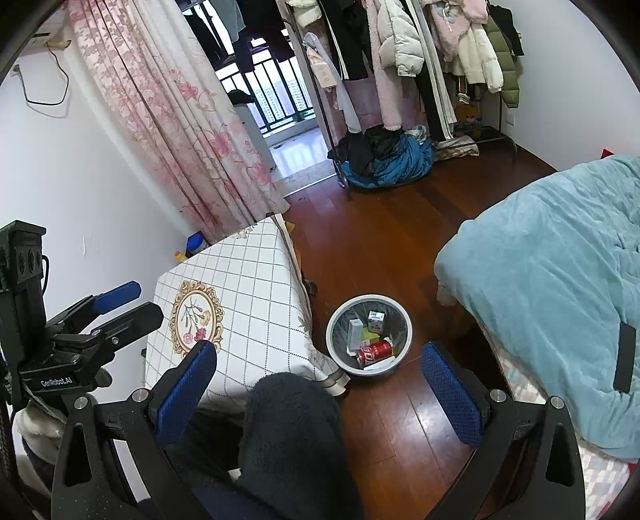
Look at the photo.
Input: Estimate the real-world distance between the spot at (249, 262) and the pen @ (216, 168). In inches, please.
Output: No pen visible
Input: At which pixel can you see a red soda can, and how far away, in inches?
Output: (374, 352), 29.9 in
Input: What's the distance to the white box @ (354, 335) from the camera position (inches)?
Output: 30.7 in
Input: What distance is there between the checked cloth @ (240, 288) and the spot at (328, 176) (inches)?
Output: 51.6 in
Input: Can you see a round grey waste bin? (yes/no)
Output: Yes
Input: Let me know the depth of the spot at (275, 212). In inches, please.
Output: 63.7 in
